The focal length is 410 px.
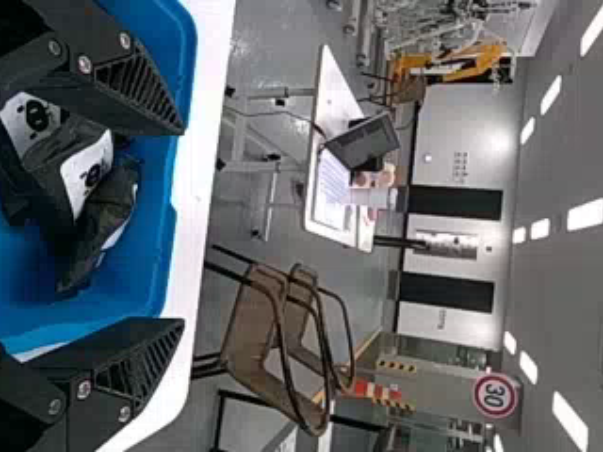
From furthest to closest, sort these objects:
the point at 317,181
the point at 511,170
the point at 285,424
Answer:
the point at 511,170 > the point at 285,424 > the point at 317,181

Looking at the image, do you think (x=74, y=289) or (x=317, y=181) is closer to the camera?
(x=74, y=289)

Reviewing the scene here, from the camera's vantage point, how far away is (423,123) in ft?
26.755

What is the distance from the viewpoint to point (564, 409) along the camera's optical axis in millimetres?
4626

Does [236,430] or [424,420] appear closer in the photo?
[236,430]

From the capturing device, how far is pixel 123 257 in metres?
0.431

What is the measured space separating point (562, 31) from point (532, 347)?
5230mm

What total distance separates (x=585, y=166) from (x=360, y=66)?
309.5cm

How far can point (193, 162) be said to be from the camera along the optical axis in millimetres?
586

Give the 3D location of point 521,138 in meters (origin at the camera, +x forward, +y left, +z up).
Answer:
(7.614, -4.238, 1.694)

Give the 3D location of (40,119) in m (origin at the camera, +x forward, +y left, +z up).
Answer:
(0.321, 0.198, 0.081)

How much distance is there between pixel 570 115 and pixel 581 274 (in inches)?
96.44

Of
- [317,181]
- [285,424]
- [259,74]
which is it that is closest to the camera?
[317,181]

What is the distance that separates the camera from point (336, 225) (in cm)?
153.3

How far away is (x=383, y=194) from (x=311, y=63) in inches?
75.56

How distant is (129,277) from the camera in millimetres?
427

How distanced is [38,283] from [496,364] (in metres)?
9.889

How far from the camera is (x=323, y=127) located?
1314mm

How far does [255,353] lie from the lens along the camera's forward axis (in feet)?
5.555

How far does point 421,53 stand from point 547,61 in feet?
8.768

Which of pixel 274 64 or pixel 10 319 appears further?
pixel 274 64

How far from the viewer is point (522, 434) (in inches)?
258.69

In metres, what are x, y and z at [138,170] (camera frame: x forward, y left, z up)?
(0.430, 0.167, 0.057)
